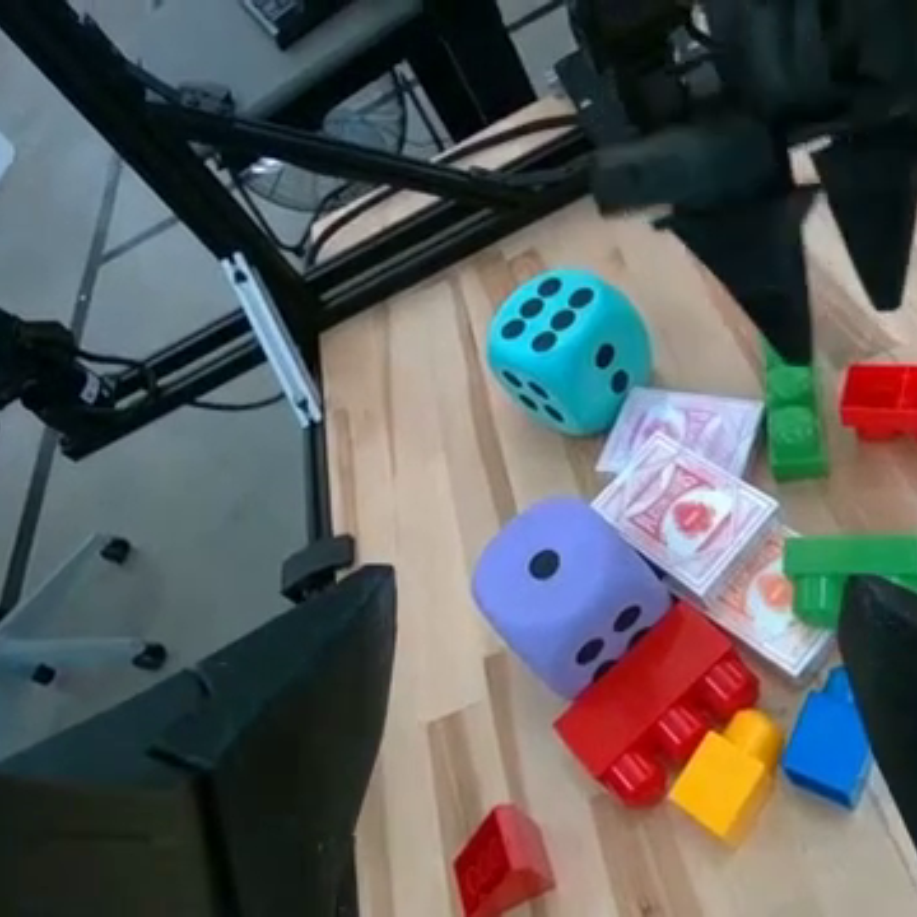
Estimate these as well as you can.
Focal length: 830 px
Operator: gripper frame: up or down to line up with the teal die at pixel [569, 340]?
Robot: In the gripper's frame, pointing straight at the teal die at pixel [569, 340] requires the gripper to move down.
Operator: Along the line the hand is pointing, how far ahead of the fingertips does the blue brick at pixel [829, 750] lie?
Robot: About 203 millimetres along the axis.
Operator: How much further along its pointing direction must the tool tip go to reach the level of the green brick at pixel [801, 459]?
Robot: 342 millimetres more.
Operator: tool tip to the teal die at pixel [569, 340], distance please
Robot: About 409 millimetres from the teal die at pixel [569, 340].
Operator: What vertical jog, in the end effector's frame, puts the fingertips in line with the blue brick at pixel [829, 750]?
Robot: The up/down move of the end effector in its own frame that lines it up with the blue brick at pixel [829, 750] is 193 millimetres down.
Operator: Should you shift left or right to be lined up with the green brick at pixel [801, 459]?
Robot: Right for the green brick at pixel [801, 459].
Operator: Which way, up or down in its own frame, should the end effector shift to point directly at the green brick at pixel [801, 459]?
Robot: For pointing at the green brick at pixel [801, 459], the required vertical shift in the gripper frame is down.
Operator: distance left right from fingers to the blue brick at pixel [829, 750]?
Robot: 116 millimetres right, more or less.
